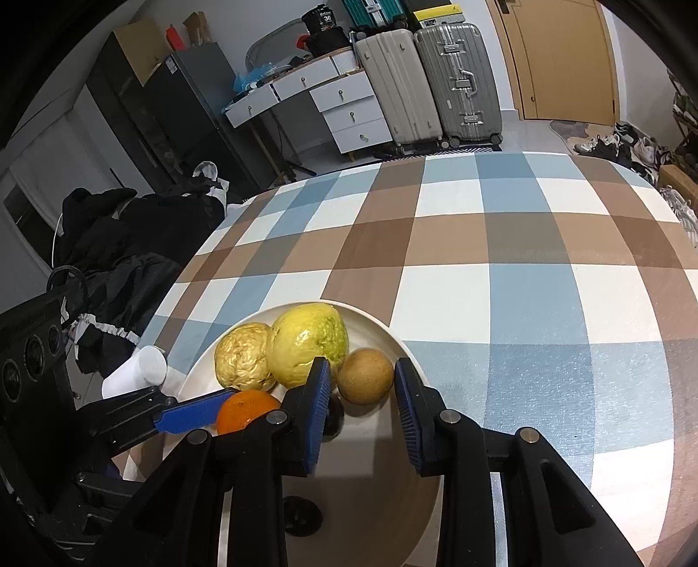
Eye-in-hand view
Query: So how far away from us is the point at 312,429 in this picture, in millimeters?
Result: 78mm
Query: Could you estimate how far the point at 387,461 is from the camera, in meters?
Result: 0.124m
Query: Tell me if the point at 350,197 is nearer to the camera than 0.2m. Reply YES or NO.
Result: NO
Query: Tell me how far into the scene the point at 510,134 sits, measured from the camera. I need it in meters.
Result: 1.407m
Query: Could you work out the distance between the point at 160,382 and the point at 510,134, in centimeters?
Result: 216.7cm
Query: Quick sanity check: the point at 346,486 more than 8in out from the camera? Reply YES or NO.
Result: NO
